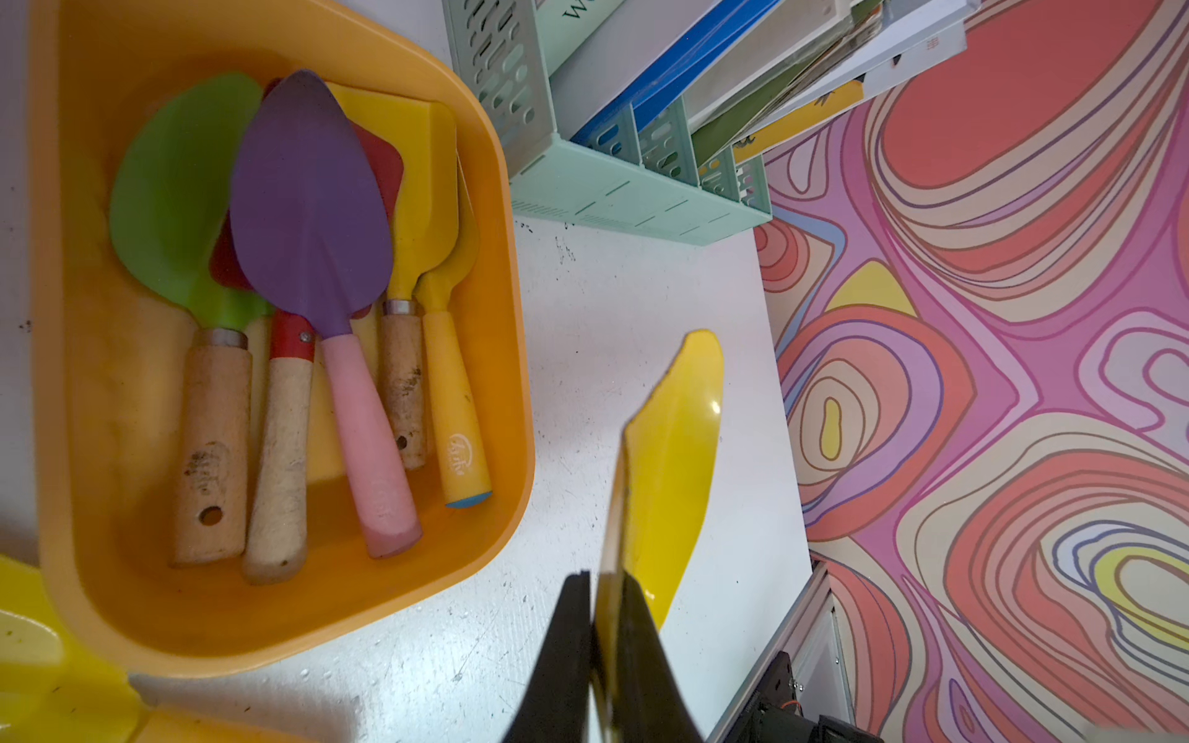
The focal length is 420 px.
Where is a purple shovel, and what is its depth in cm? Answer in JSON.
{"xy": [307, 205], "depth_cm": 18.6}
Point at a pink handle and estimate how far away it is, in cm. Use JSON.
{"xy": [381, 493], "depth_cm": 19.7}
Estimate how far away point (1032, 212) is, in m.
0.49
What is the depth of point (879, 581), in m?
0.64
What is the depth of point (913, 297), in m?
0.57
